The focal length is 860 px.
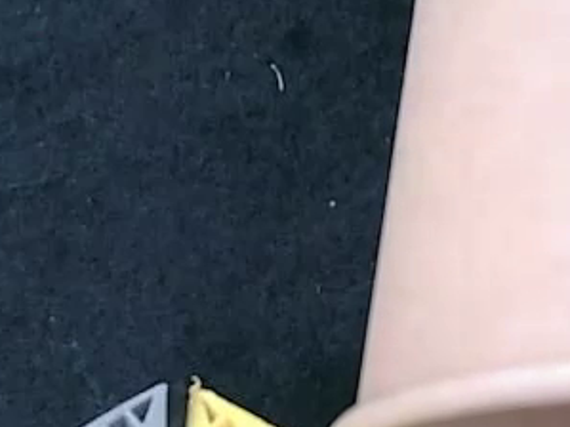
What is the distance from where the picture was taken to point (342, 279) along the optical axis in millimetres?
140

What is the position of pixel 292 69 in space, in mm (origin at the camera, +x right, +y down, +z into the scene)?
(1, -24, 145)

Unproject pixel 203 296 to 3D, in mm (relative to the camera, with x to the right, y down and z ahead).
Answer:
(-13, 13, 138)

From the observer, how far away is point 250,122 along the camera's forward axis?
14.3 centimetres

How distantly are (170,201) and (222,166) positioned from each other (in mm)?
10

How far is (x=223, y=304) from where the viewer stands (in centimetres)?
13.8

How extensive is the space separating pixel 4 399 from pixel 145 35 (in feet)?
0.209

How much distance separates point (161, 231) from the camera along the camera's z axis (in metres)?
0.140

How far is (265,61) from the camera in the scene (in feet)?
0.475

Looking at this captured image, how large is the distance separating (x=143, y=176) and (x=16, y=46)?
0.100 ft

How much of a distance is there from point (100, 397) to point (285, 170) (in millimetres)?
47

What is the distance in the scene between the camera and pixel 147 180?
141 mm

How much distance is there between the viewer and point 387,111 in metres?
0.144

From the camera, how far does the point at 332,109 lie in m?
0.144

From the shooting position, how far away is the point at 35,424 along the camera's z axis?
0.134m

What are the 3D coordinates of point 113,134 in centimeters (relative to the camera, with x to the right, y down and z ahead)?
(-2.8, -1.3, 14.2)

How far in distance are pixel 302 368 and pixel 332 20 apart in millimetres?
57
